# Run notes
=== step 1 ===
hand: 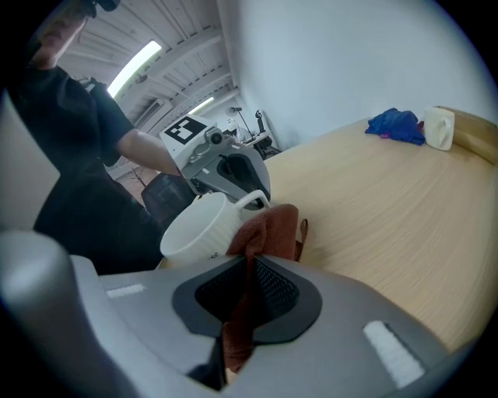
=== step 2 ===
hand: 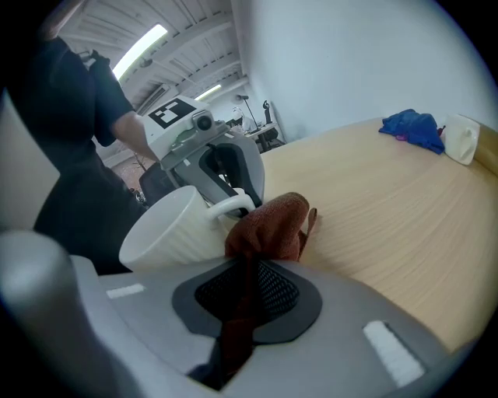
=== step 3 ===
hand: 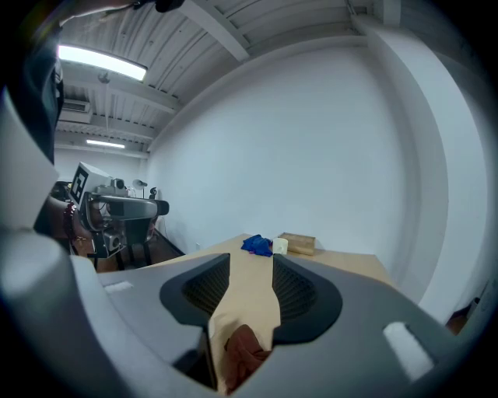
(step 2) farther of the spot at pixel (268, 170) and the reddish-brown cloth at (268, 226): the spot at pixel (268, 170)
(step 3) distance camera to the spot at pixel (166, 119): 2.325 meters
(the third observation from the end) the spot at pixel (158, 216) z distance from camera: 0.828 meters
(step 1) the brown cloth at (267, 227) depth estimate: 0.118 meters
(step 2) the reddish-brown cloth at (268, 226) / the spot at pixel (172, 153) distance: 0.146 meters
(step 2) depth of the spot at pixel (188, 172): 0.121 meters
